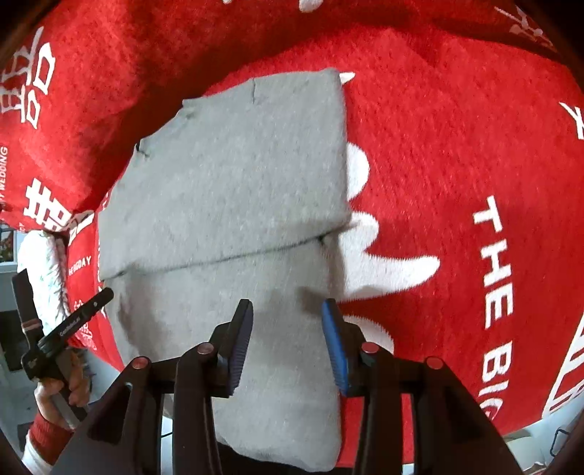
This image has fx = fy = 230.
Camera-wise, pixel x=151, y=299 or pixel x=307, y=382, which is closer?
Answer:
pixel x=307, y=382
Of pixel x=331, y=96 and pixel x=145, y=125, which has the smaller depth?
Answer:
pixel x=331, y=96
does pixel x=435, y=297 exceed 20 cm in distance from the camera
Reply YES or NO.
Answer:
NO
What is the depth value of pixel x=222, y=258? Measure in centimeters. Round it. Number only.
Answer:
19
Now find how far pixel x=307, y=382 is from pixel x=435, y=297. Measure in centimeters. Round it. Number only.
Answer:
11
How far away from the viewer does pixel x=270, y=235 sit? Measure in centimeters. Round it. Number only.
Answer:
17
